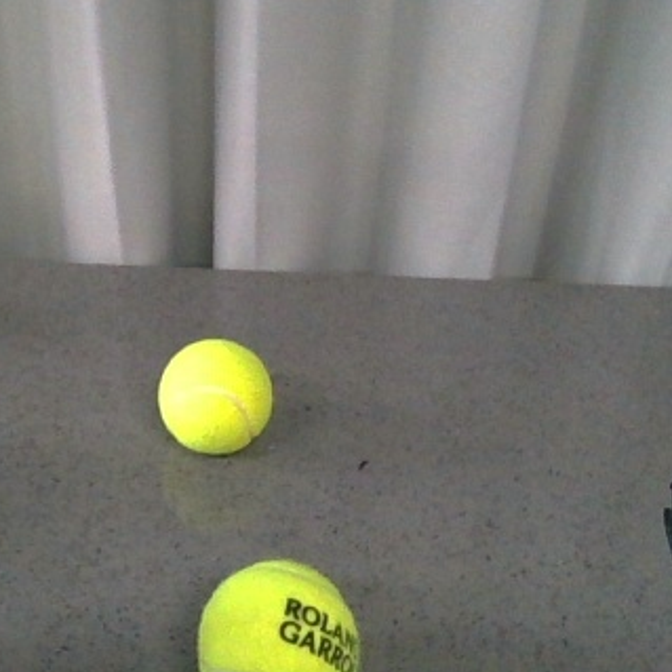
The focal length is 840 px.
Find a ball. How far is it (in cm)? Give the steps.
Pixel: (281, 651)
Endpoints: (199, 648), (359, 648)
Apparent span = 359 − 199 = 160 px
Physical span ≈ 6.6 cm
Depth = focal length × physical span ÷ apparent span = 840 × 6.6 ÷ 160 = 34.6 cm
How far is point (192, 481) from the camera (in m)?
0.48
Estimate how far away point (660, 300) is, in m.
0.67
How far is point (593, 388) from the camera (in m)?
0.57
